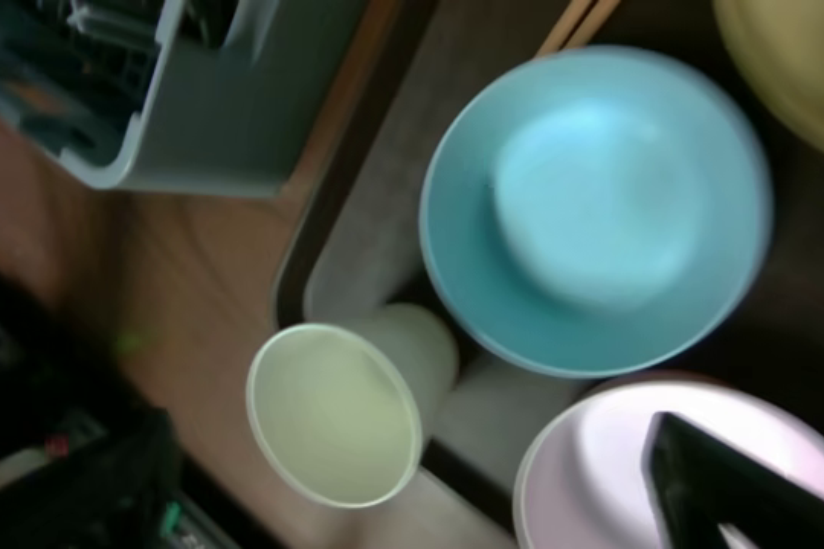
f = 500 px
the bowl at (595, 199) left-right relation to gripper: right
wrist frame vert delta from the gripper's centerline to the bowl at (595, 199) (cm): 1.0 up
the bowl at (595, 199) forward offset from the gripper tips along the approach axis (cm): 14.0
